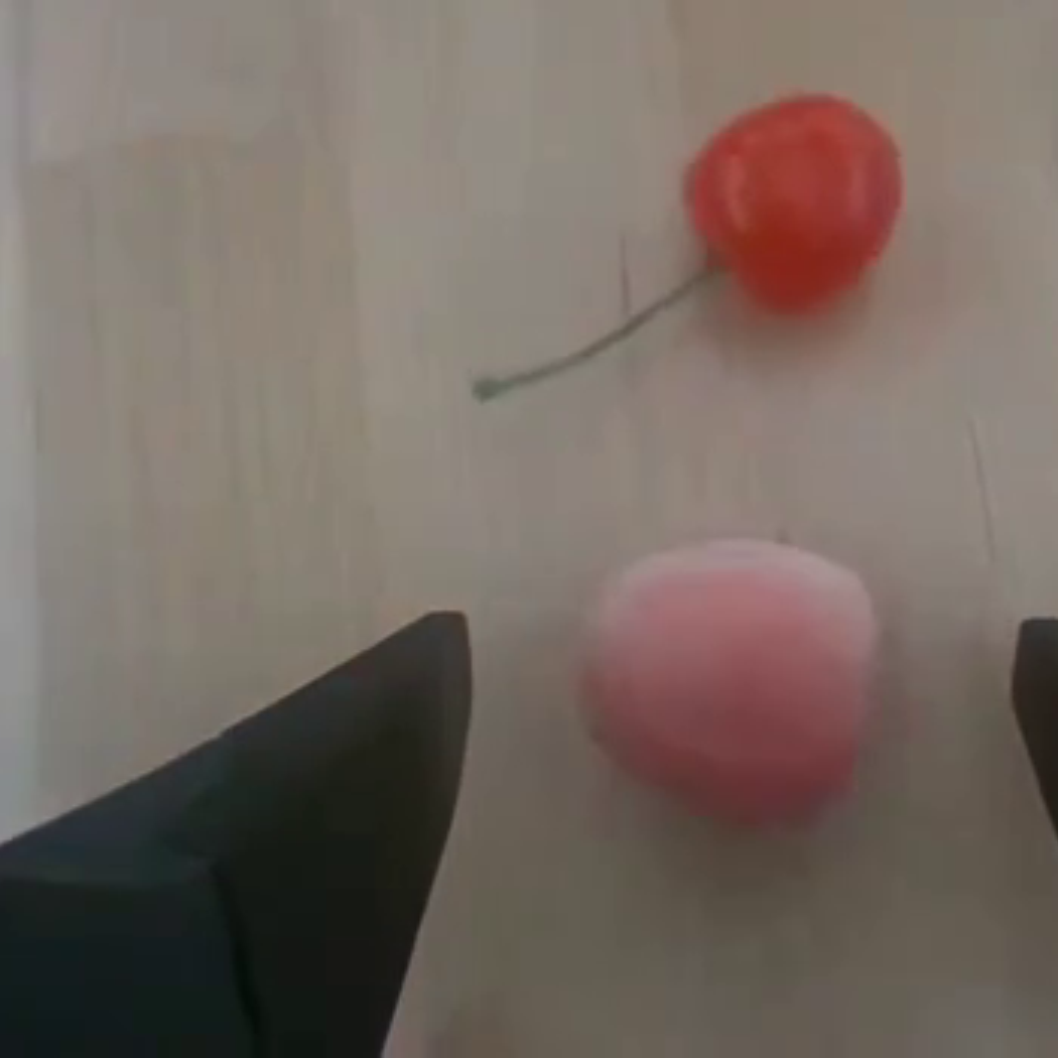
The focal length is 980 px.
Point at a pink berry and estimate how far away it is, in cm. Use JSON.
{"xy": [736, 633], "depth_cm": 10.1}
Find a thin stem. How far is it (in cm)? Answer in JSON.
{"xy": [488, 388], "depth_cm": 13.0}
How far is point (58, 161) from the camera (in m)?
0.141
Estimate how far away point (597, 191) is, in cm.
13.3
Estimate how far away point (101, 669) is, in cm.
12.9
